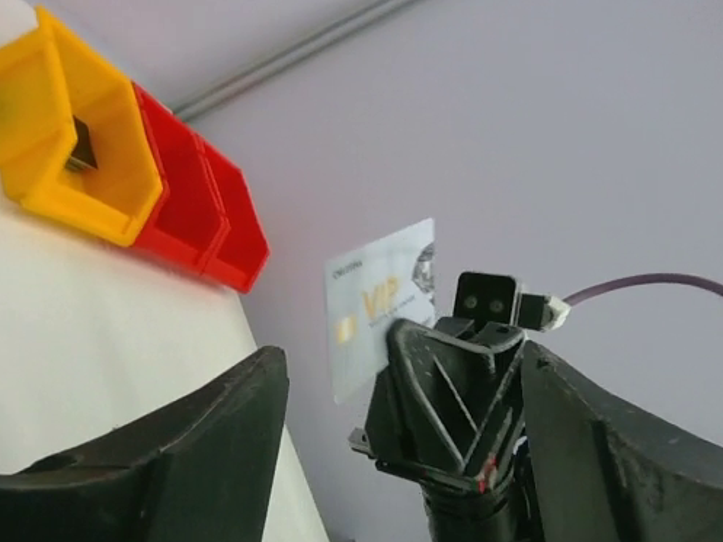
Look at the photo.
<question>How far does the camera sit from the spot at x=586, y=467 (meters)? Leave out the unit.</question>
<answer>0.091</answer>
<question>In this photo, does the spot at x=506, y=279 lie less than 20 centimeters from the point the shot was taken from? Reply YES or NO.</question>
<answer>NO</answer>
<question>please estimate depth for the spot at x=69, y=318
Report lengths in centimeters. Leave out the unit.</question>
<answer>48.2</answer>
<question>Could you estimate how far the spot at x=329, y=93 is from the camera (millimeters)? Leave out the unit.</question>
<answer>926</answer>
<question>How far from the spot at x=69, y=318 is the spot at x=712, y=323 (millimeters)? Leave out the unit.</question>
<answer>747</answer>
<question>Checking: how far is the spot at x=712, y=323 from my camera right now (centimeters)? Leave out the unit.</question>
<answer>72.1</answer>
